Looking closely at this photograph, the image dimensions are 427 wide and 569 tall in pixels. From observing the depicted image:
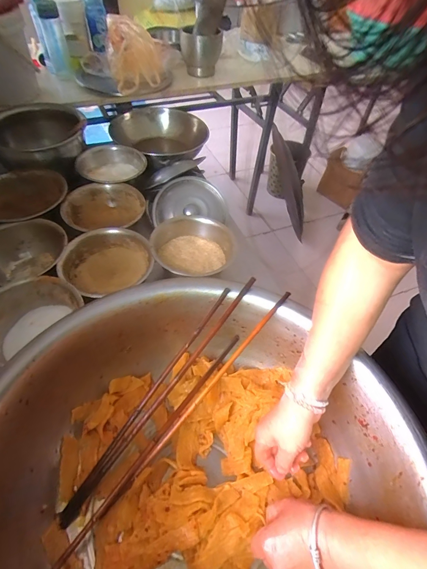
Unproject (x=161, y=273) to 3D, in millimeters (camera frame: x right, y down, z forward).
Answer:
(-125, -27, 763)

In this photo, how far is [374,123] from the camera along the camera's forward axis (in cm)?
180.3

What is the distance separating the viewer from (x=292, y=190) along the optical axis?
167.2cm

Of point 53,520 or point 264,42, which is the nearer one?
point 53,520

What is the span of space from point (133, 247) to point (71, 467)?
429 millimetres

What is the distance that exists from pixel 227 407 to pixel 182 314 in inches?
6.69

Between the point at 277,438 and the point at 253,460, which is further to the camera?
the point at 253,460

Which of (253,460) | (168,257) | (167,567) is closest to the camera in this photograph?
(167,567)

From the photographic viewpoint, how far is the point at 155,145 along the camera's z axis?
115.3 cm

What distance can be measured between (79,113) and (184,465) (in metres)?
1.045

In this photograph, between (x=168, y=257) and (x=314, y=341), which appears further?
(x=168, y=257)

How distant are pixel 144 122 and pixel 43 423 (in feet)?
3.283

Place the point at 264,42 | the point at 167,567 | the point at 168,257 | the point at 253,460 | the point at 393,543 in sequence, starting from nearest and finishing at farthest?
the point at 393,543
the point at 167,567
the point at 253,460
the point at 168,257
the point at 264,42

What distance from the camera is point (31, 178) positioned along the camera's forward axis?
0.821m

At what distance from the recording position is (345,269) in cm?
39.2

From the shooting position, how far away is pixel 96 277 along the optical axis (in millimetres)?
666

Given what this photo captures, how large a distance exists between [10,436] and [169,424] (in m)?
0.209

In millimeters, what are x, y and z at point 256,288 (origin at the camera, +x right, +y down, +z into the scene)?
(70, 6, 514)

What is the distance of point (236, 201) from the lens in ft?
7.050

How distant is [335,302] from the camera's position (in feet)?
1.305

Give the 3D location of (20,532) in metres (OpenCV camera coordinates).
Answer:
(-0.246, 0.316, 0.406)

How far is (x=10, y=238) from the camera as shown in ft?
2.218

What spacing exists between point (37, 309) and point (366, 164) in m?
1.945
